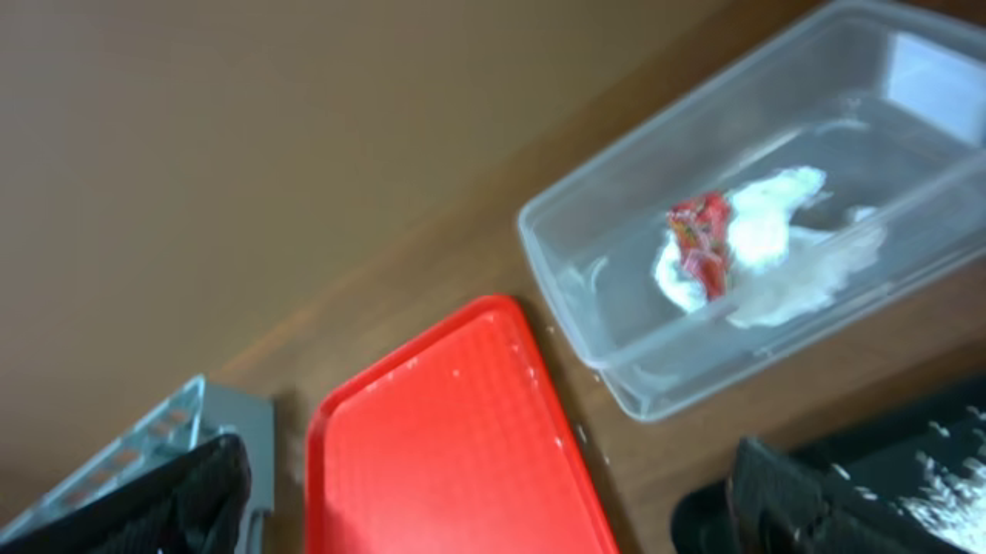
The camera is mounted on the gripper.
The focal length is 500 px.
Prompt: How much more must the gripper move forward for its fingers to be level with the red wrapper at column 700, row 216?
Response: 35.0 cm

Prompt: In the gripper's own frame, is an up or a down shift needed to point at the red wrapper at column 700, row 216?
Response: down

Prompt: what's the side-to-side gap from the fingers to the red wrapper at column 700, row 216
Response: 18.3 cm right

